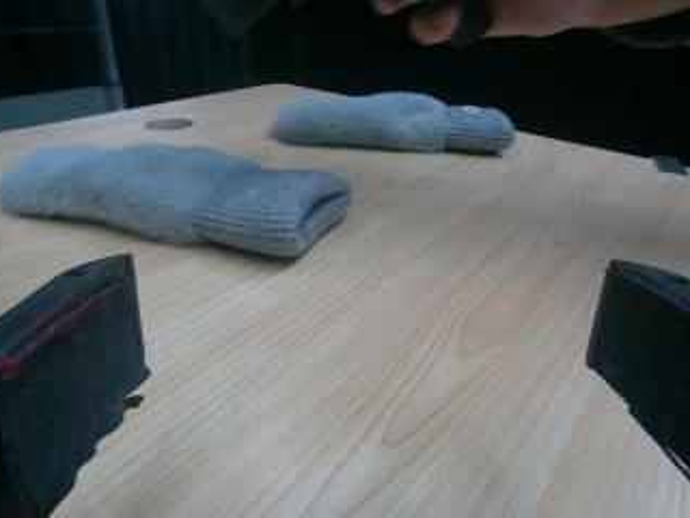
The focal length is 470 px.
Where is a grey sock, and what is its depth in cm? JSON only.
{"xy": [180, 195], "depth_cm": 26.8}
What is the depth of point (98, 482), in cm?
14.1
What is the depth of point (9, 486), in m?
0.059
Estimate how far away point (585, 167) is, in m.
0.414
